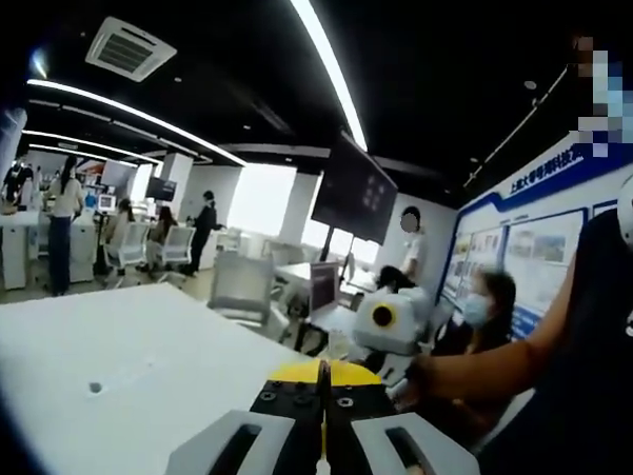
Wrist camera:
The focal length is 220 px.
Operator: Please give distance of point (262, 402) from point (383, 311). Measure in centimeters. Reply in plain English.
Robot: The direct distance between point (262, 402) and point (383, 311) works out to 18.6 centimeters.
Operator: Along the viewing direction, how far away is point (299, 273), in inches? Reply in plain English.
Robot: Seen from the camera, point (299, 273) lies at a depth of 93.5 inches.
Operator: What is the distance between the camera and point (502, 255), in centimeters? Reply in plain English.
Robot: Seen from the camera, point (502, 255) lies at a depth of 173.0 centimeters.
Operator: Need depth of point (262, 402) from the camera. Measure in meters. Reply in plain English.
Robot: Seen from the camera, point (262, 402) lies at a depth of 0.064 meters.
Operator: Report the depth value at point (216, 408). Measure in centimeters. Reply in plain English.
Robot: Along the camera's viewing axis, point (216, 408) is 39.3 centimeters out.
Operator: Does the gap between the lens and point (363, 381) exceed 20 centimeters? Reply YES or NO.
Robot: NO
